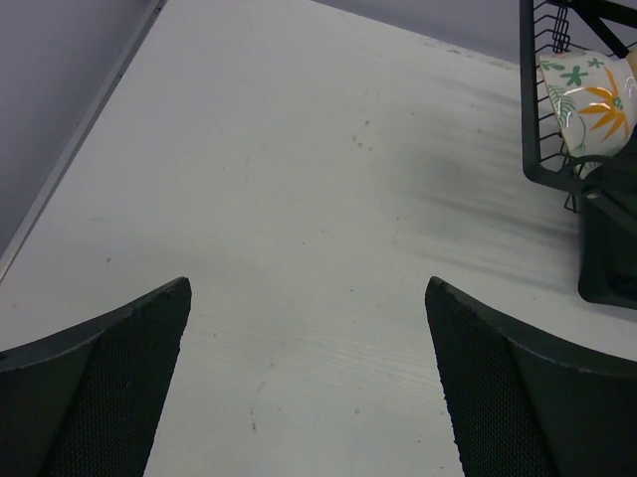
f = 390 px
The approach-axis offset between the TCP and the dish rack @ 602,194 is 15.1 cm.
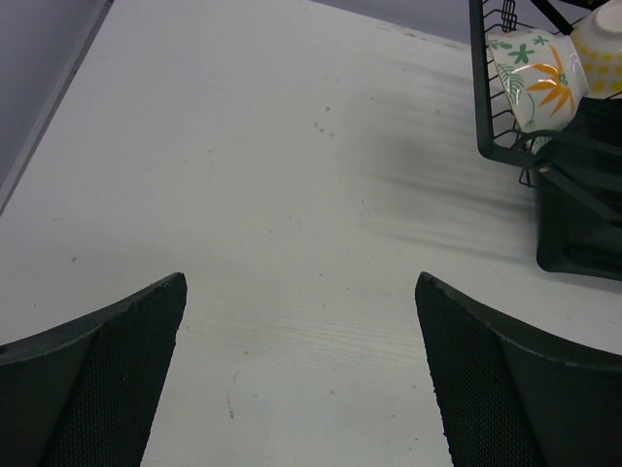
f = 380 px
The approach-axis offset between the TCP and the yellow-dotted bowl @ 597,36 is 33.1 cm.
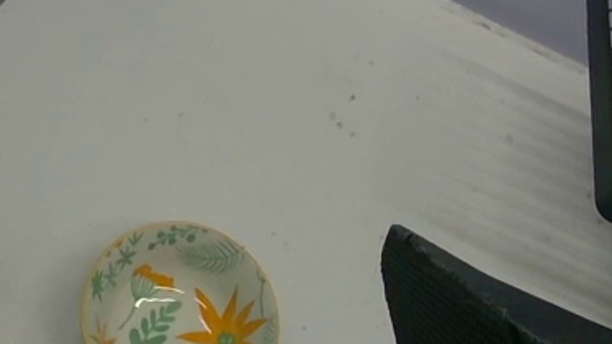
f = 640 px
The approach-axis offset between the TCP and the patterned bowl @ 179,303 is 13.9 cm.
